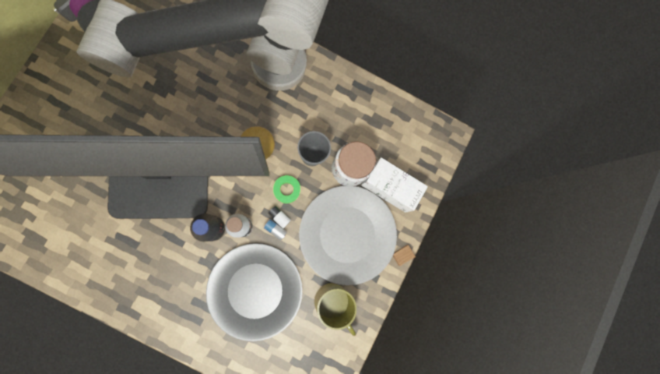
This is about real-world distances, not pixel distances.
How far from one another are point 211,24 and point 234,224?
1.227ft

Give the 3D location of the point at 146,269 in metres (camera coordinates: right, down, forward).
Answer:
(-0.412, 0.186, 0.940)

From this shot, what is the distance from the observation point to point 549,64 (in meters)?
2.128

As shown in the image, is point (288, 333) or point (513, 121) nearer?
point (288, 333)

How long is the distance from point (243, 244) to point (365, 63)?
134.5 centimetres

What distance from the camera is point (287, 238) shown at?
38.52 inches

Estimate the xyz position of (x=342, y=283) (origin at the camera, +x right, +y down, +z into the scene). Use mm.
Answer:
(30, 221, 960)

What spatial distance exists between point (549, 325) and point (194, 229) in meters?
0.733

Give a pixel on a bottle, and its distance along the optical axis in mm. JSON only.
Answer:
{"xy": [239, 226], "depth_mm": 827}

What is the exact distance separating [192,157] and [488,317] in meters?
0.833

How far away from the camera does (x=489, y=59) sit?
2.099 m

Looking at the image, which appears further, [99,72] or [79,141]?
[99,72]

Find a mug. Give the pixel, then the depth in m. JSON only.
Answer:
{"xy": [335, 307], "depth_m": 0.966}

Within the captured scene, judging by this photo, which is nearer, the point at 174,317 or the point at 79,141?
the point at 79,141

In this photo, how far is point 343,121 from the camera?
1025 mm

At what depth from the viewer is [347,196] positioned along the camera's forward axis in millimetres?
992

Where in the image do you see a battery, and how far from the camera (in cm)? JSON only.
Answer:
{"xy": [275, 230], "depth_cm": 95.2}

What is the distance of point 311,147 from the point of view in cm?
100.6

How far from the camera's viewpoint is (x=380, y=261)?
38.53 inches

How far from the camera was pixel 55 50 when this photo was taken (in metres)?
0.978
